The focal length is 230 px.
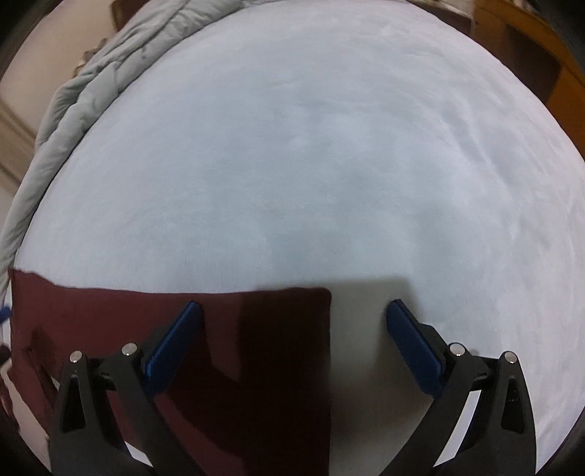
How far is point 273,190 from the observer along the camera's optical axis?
162 millimetres

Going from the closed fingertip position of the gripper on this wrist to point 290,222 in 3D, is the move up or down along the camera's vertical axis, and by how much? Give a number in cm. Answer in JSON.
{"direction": "up", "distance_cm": 4.8}

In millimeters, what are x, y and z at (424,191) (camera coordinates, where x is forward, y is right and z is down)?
(133, 88, -33)

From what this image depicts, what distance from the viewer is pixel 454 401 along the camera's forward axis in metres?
0.042

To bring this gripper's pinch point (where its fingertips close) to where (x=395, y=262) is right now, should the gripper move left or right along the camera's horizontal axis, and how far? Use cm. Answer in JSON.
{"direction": "right", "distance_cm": 5.7}

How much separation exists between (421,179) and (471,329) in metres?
0.104

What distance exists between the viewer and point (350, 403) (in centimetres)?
9.7

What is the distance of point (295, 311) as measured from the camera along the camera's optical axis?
0.123 m

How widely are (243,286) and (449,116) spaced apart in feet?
0.774

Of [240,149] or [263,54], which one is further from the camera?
[263,54]

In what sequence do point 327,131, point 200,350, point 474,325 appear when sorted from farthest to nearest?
point 327,131
point 200,350
point 474,325

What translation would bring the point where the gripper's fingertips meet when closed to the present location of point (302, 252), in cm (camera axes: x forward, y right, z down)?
(0.9, 0.4, -2.9)

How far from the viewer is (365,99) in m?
0.185

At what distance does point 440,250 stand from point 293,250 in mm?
92

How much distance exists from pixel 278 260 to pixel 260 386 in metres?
0.078

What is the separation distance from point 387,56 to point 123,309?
0.430m

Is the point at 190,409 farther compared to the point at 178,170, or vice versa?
the point at 178,170

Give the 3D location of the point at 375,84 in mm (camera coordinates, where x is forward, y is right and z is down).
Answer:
(193, 88, -170)

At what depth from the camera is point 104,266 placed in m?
0.181

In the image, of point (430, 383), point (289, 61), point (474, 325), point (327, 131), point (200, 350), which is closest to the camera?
point (430, 383)

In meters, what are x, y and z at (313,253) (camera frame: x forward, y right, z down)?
(0.136, 0.011, 0.008)

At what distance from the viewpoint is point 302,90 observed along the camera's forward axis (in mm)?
211

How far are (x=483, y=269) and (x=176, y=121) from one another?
368mm

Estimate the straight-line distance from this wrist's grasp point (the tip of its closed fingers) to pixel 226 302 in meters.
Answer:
0.044

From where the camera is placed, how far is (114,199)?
8.69 inches

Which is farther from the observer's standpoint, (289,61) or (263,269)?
(289,61)

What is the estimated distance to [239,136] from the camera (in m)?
0.200
